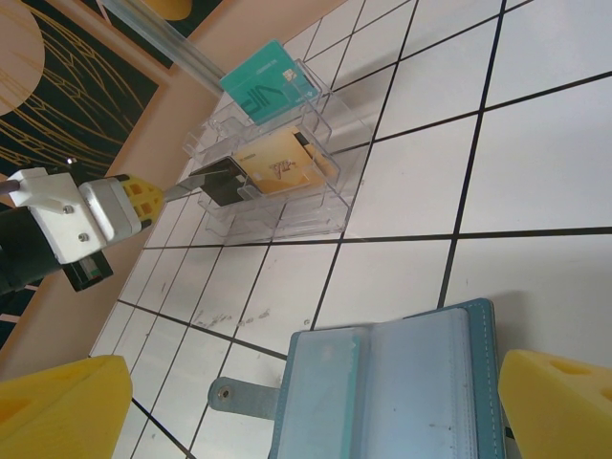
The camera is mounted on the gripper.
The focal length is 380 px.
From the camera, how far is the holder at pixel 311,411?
Approximately 23.5 centimeters.
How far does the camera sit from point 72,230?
Approximately 25.0 centimeters.
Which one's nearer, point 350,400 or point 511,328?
Point 511,328.
